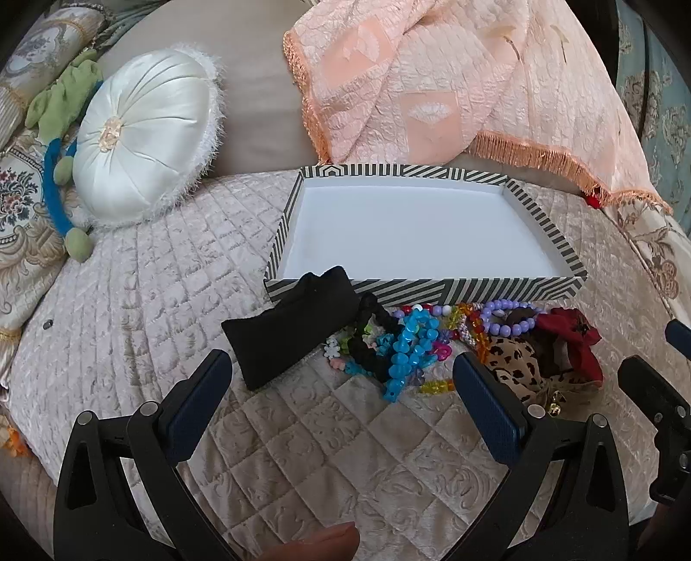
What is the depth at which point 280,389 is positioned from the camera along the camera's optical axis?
0.18m

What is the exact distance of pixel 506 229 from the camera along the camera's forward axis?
0.981 feet

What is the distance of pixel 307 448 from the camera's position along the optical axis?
0.481 ft

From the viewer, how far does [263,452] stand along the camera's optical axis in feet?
0.47

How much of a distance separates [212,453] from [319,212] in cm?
28.6

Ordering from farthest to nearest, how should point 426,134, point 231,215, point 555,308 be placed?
1. point 426,134
2. point 231,215
3. point 555,308

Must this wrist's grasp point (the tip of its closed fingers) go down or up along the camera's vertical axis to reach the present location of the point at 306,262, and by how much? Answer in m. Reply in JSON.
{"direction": "up", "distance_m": 0.056}

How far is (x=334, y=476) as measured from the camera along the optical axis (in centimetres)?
13.3

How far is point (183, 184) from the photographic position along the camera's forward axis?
359 millimetres

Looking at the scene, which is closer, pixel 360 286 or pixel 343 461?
pixel 343 461

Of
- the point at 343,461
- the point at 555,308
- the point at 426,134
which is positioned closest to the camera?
the point at 343,461

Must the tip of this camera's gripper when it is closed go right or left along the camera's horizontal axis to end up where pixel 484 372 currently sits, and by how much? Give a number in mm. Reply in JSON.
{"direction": "right", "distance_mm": 53}

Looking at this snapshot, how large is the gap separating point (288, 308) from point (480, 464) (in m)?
0.17

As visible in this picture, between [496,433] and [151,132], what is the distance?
0.52 m

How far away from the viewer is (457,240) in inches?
11.12

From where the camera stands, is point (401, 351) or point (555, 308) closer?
point (401, 351)

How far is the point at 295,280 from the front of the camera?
0.667 feet

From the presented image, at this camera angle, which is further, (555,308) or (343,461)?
(555,308)

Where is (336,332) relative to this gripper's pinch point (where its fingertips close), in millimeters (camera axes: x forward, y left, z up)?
(61, 4, -1)

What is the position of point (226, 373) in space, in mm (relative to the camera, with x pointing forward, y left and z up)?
(100, 49, -38)

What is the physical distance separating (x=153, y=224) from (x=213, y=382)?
1.333 ft

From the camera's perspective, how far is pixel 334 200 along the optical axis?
0.35 metres

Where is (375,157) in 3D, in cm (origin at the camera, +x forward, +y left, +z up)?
(42.8, -5.9, 22.0)

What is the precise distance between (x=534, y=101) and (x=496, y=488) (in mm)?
560

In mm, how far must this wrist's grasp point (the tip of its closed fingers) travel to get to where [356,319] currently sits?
64

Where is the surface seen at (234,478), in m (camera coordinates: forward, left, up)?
(0.128, 0.070, -0.127)

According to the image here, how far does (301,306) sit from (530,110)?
51.0 centimetres
